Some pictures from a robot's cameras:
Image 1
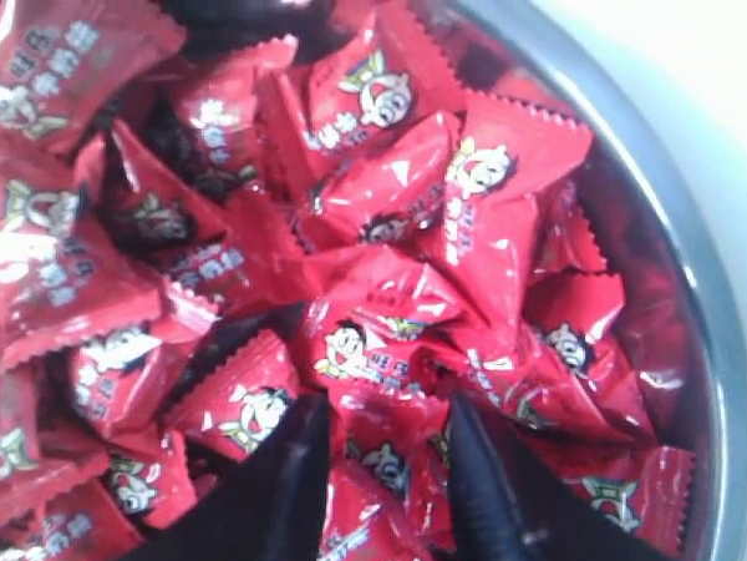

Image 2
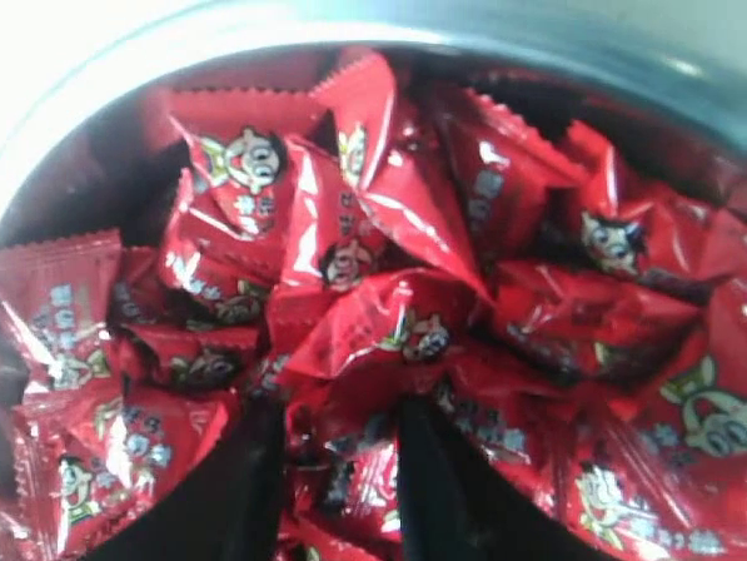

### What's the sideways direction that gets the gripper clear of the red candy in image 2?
Right.

